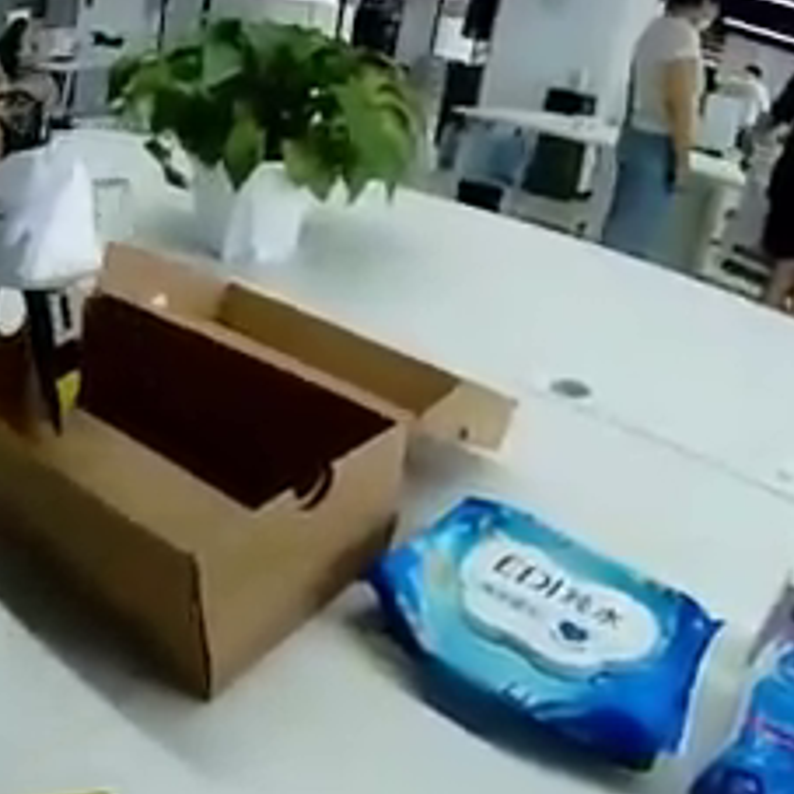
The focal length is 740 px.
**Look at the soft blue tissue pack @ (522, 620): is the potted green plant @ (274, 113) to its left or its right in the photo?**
left

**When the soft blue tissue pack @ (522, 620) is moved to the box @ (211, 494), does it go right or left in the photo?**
left

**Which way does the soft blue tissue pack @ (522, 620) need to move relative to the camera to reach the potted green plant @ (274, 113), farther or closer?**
farther

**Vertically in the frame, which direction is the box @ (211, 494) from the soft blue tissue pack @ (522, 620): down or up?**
up

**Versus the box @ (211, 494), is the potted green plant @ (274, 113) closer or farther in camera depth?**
farther

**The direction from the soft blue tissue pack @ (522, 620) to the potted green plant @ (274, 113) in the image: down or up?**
up

